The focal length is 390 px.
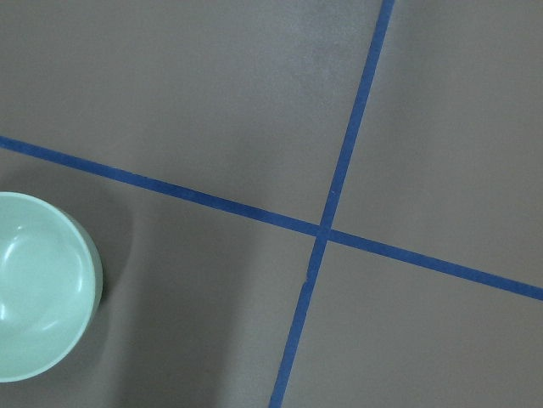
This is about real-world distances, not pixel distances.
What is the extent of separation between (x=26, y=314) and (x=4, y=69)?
21.0 cm

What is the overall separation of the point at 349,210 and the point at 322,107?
0.090 metres

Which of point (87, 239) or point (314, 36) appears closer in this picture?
point (87, 239)

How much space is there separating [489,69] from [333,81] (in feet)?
0.439

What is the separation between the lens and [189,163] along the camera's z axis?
13.11 inches

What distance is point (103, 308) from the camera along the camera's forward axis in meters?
0.329

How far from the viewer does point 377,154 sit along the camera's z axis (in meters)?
0.332

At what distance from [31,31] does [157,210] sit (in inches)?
7.53

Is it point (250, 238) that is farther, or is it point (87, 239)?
point (250, 238)

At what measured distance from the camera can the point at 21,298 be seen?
0.319m

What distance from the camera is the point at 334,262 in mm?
329

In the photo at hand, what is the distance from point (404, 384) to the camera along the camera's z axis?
1.064 ft

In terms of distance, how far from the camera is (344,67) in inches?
13.22

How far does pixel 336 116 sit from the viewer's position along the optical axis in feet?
1.096

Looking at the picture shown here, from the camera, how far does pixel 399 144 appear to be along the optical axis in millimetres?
332

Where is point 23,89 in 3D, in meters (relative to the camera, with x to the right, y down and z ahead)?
(-0.215, -0.097, 0.337)

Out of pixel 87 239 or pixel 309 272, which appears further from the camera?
pixel 309 272

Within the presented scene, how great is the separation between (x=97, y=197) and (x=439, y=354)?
0.316 metres

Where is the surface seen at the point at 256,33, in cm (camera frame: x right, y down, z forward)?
(-1.4, -14.5, 33.8)

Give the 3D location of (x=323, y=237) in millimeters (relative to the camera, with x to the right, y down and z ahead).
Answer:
(43, 29, 330)

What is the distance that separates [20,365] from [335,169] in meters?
0.286
